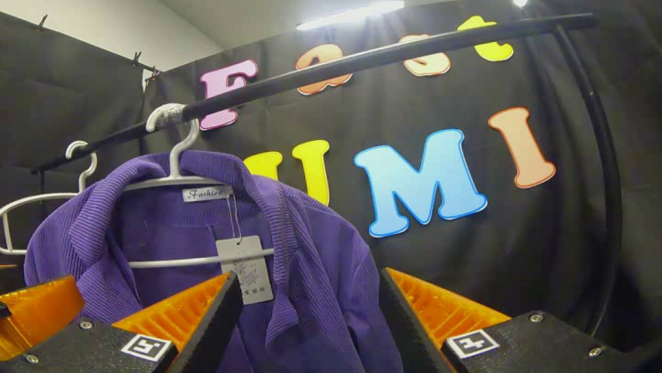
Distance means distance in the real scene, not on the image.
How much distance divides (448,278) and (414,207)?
24.1cm

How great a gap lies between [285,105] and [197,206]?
0.794 m

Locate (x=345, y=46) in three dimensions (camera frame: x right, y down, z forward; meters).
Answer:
(0.065, -0.603, 1.004)

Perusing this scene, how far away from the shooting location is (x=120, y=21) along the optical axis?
4.626 feet

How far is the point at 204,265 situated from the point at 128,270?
7.9 cm

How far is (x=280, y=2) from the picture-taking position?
7.095 ft

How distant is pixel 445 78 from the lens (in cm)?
86.8

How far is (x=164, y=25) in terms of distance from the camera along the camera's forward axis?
187.8 centimetres

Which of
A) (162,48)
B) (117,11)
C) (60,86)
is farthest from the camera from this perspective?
(162,48)

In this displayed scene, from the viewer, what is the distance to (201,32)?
2385 millimetres

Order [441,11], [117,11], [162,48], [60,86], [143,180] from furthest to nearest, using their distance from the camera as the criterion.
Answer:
[162,48], [117,11], [441,11], [60,86], [143,180]

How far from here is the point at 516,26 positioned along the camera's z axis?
176mm

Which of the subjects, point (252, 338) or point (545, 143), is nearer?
point (252, 338)

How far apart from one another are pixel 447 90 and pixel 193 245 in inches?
34.86

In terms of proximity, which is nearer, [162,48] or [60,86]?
[60,86]

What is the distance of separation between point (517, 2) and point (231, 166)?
4.726 ft

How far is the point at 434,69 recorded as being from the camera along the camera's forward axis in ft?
2.912

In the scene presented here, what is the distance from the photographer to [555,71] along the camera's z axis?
0.729 m

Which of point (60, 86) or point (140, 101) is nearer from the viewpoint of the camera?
point (60, 86)

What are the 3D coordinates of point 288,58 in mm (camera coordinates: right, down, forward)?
(-164, -574, 1051)

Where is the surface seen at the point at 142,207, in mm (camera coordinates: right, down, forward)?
(-185, 32, 250)

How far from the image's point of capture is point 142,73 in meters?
1.180

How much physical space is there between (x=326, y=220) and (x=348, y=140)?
0.614m
